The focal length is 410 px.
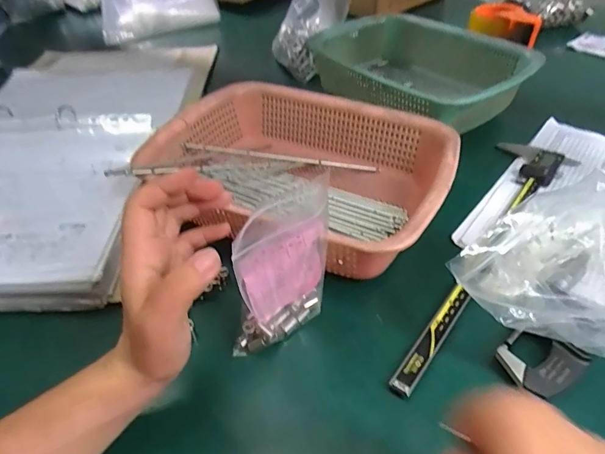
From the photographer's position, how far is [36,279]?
1.142 ft

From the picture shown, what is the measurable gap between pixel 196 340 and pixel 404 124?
1.022 feet

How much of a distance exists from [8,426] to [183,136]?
0.315 meters

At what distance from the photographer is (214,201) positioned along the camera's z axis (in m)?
0.285

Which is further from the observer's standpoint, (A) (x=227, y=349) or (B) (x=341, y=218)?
(B) (x=341, y=218)

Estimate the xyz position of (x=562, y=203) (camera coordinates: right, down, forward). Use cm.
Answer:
(21.2, -1.9, 33.8)

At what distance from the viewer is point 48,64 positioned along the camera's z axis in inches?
26.79

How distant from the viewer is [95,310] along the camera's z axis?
0.366m

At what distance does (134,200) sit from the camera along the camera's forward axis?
0.816 ft

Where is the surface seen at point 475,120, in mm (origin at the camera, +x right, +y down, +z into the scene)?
(218, -134, 522)

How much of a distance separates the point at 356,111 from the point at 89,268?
327mm

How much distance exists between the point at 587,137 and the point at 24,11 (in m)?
1.028

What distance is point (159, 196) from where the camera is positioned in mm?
255

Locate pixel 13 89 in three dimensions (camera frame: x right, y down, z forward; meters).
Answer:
(-0.464, -0.221, 0.665)

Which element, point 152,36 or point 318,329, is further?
point 152,36

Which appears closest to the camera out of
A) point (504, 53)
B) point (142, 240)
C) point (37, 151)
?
point (142, 240)

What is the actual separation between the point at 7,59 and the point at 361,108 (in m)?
0.660

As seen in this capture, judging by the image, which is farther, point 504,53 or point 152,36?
point 152,36

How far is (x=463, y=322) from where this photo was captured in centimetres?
35.6

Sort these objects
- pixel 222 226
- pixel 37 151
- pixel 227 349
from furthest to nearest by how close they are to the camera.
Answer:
pixel 37 151
pixel 227 349
pixel 222 226

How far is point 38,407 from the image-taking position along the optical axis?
24.7cm

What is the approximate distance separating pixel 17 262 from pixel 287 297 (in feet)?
0.782

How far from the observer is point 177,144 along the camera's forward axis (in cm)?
45.8
